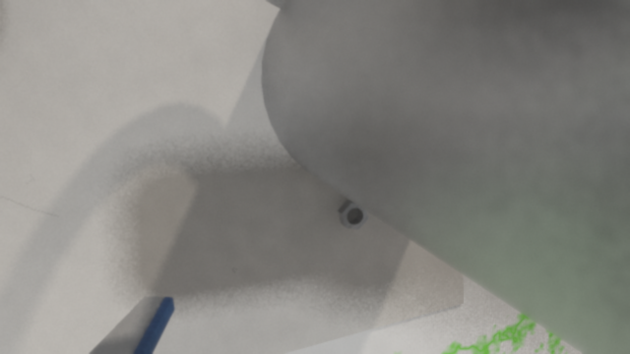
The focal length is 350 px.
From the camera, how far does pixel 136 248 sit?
116mm

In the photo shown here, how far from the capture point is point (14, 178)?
103mm

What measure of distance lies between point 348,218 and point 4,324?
0.386 feet

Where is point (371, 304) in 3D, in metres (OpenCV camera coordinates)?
(0.023, 0.053, 0.143)

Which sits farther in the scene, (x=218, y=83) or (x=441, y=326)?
(x=441, y=326)

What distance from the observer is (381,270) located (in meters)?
0.142

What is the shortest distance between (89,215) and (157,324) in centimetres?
4.9

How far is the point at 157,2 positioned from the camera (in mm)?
105

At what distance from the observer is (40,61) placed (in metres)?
0.100

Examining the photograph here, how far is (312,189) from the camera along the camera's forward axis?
0.420 ft

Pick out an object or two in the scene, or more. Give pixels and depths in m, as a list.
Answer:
- nut [355,221]: 0.132 m
- mug [475,140]: 0.022 m

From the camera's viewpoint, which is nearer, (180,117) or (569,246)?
(569,246)

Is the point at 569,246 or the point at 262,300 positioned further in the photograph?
the point at 262,300

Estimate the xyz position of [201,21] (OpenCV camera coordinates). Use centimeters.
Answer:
(-3.6, -4.9, 10.9)

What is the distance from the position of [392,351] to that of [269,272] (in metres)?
0.069

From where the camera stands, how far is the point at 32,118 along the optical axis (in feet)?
0.334

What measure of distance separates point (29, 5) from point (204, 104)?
0.053 m

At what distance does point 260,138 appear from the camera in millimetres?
120
